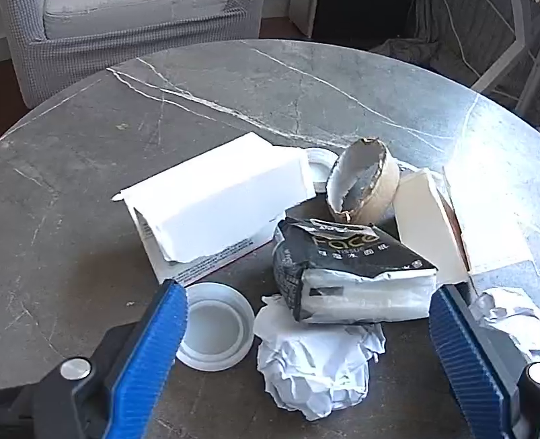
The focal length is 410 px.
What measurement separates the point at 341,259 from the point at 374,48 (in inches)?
62.80

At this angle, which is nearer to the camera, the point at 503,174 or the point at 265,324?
the point at 265,324

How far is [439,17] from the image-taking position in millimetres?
1429

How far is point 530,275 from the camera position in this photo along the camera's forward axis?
211 millimetres

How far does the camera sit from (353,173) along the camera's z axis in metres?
0.218

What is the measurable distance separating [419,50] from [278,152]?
158.4 centimetres

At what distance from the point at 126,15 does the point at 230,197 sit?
0.902 meters

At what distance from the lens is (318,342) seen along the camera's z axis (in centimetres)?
14.3

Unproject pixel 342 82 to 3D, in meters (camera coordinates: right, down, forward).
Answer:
(0.061, -0.117, 0.335)

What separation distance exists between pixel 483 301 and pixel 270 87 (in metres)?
0.237

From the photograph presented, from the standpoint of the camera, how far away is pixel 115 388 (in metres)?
0.076

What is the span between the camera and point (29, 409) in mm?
72

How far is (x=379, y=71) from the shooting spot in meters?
0.356

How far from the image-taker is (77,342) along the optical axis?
0.171 m

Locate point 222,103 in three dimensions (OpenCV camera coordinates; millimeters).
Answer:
(-37, -86, 300)

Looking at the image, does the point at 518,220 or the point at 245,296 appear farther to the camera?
the point at 518,220
